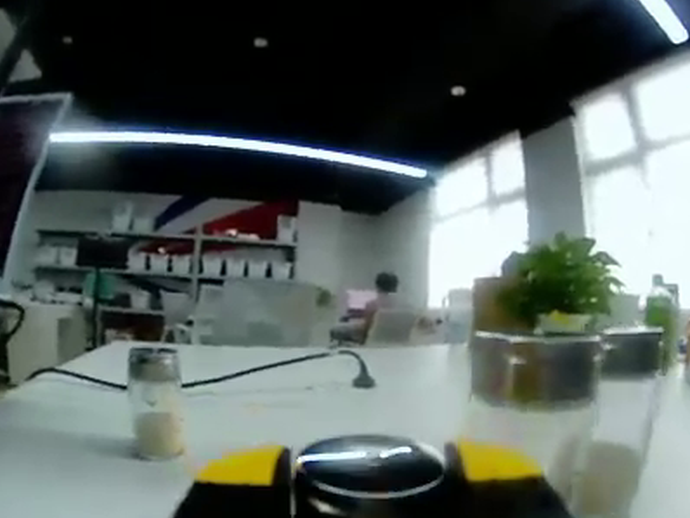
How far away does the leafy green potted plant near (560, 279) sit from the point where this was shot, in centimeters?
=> 86.1cm
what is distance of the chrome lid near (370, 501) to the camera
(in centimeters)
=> 7.0cm
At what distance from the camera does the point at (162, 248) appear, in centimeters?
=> 488.5cm
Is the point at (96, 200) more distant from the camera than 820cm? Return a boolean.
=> false
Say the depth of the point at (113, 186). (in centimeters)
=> 460.7cm
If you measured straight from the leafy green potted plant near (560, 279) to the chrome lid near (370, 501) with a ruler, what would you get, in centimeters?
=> 98.2cm
